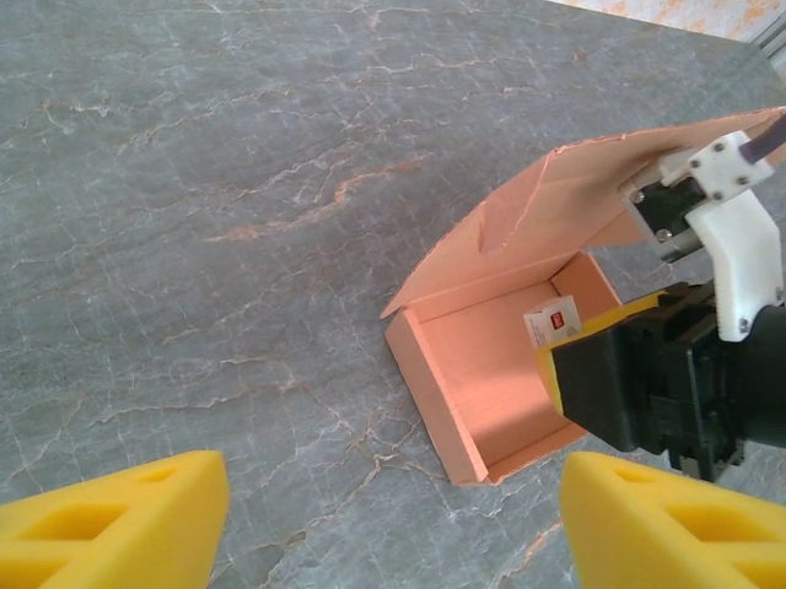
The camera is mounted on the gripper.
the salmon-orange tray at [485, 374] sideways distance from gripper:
Right 0.061 metres.
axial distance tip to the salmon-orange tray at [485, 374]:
0.196 metres.
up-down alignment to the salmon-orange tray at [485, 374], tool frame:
Down 0.114 metres.
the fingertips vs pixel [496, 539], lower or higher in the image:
Higher.
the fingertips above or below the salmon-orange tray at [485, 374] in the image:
Below.
